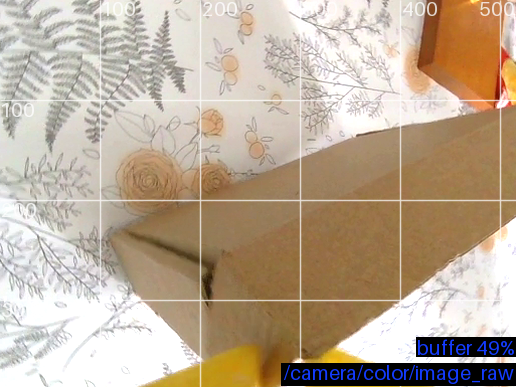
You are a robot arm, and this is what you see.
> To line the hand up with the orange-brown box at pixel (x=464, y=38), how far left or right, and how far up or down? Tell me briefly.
Move 19.2 cm right and 6.5 cm up to align with the orange-brown box at pixel (x=464, y=38).
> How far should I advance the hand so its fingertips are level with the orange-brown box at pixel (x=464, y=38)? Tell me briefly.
About 37.6 cm.
